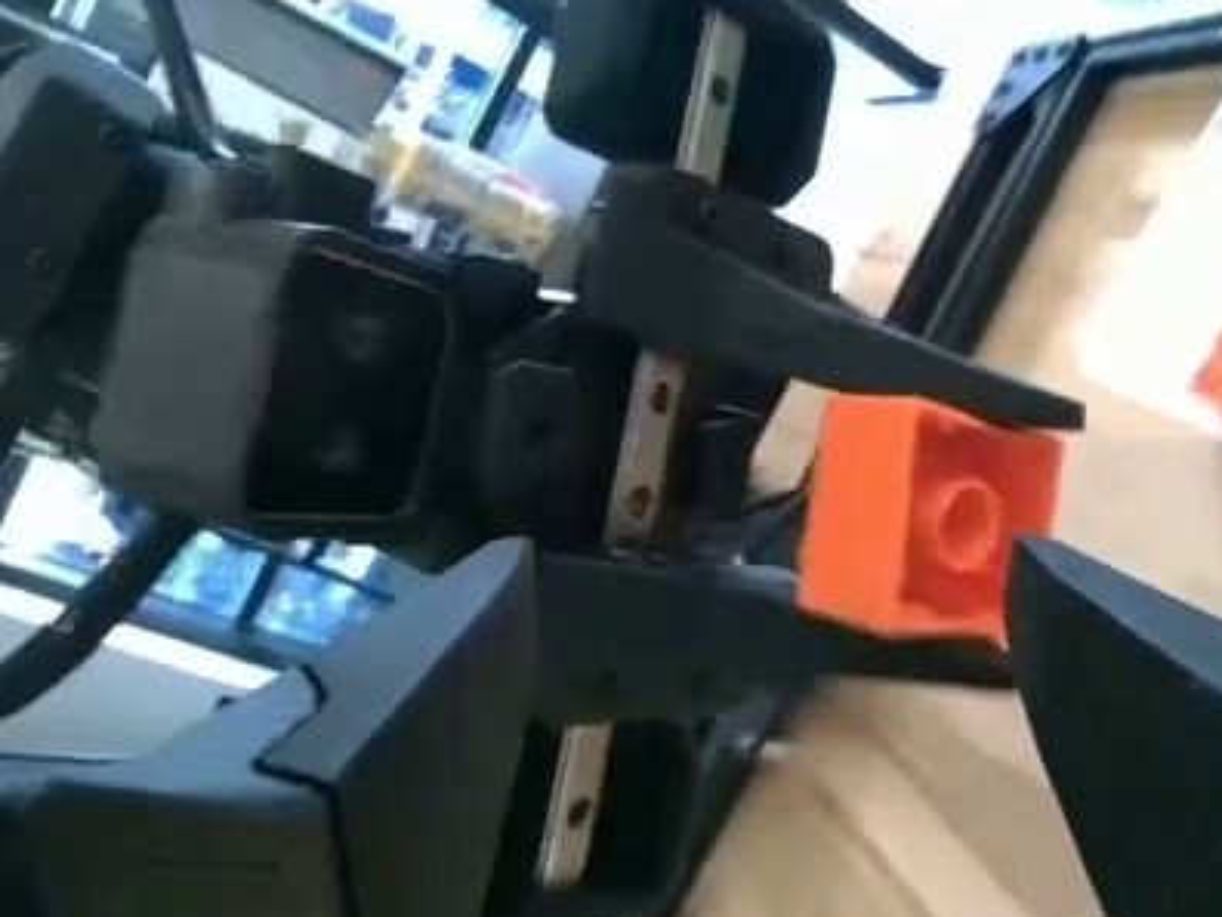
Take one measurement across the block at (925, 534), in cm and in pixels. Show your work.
Physical size ~ 3.4 cm
Endpoints: (906, 633), (950, 412)
Size in the image = sqrt((950 - 906)**2 + (633 - 412)**2) = 225 px
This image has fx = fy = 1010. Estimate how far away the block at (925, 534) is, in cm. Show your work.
Distance from the camera = focal length * physical size / size in the image = 1010 * 3.4 / 225 = 15.3 cm
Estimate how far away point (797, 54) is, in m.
0.190
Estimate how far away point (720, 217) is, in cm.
18.9
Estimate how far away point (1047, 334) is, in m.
0.522
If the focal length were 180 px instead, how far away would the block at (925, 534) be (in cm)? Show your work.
Distance from the camera = focal length * physical size / size in the image = 180 * 3.4 / 225 = 2.7 cm
